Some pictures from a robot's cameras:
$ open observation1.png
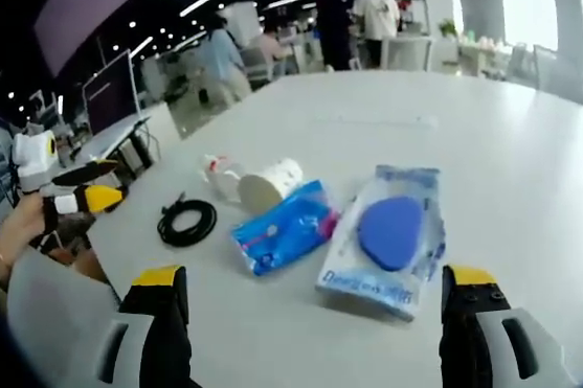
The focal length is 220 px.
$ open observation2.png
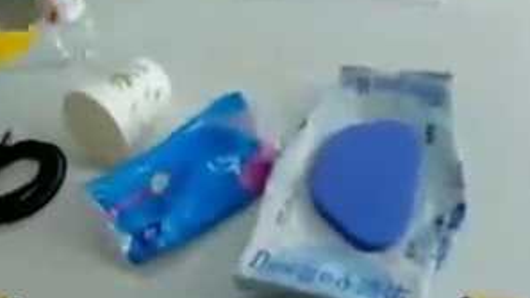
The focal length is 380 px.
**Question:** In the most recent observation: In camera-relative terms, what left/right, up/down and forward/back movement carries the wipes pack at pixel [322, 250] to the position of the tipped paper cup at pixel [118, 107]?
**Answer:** 14cm to the left / 9cm up / 8cm forward

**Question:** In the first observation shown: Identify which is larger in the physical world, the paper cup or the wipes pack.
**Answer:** the wipes pack

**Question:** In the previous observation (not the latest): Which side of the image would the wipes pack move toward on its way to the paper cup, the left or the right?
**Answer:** left

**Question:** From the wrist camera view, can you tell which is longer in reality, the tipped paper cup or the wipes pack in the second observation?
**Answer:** the wipes pack

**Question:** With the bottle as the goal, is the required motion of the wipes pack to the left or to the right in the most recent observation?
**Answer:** left

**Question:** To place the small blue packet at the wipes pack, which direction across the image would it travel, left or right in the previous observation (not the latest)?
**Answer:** right

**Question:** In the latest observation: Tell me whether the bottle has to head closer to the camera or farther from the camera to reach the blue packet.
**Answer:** closer

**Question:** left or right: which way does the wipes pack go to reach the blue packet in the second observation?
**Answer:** left

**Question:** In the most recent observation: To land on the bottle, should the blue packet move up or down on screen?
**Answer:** up

